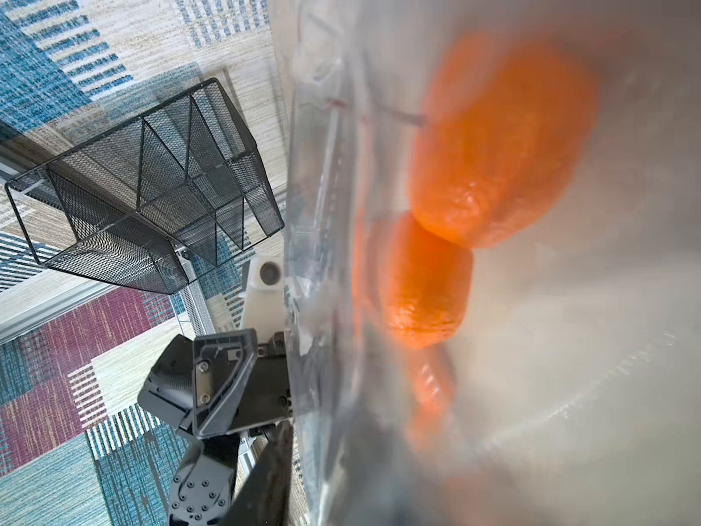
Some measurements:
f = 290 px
### Point (111, 136) to point (82, 303), how far? Answer in cm. Roughly is fine. Tell me briefly.
Somewhere around 57 cm.

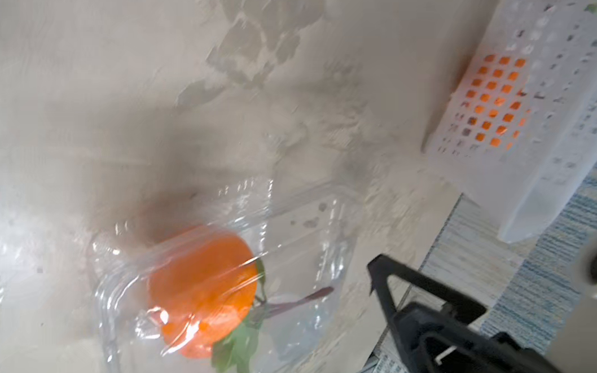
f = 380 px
### Point (573, 206) to point (461, 260), how far? Answer in cm. Roughly is fine. Tell me briefly.
Somewhere around 15 cm.

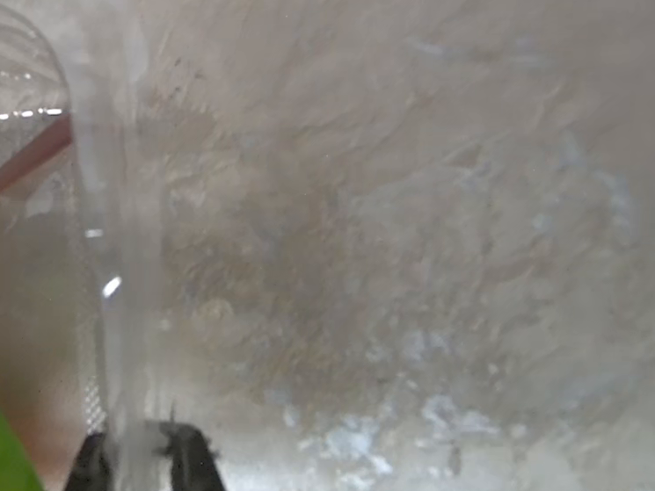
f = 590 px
### Point (314, 427) to point (93, 451), how far? Answer in cm. Roughly is fine. Tell me briefly.
Somewhere around 6 cm.

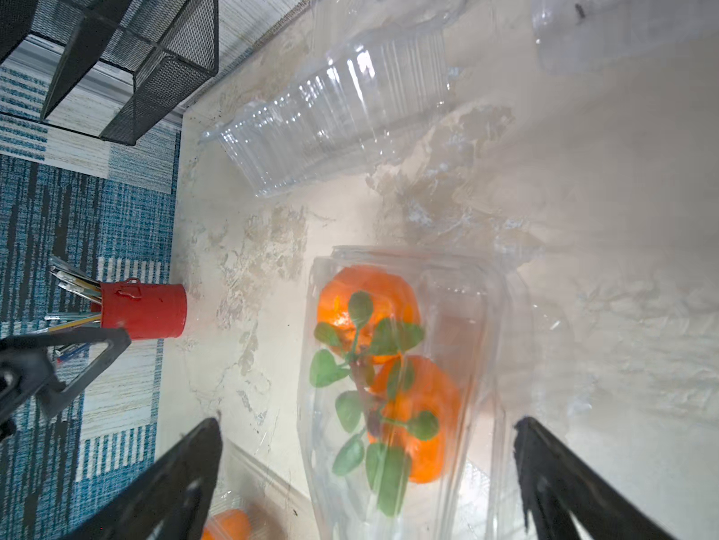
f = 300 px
### Point (195, 360) to point (661, 467), how far? Answer in cm. Roughly is fine. Tell me briefly.
Somewhere around 56 cm.

